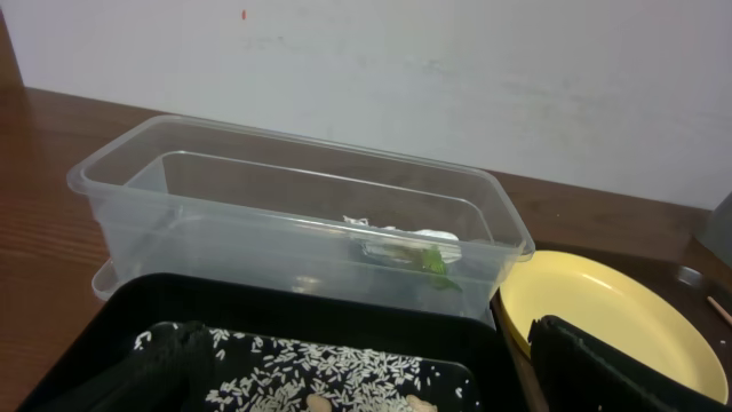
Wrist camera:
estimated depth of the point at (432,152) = 61 centimetres.
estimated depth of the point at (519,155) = 60 centimetres.
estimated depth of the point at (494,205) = 32 centimetres.
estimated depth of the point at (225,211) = 23 centimetres.
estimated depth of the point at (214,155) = 35 centimetres.
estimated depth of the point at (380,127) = 59 centimetres.
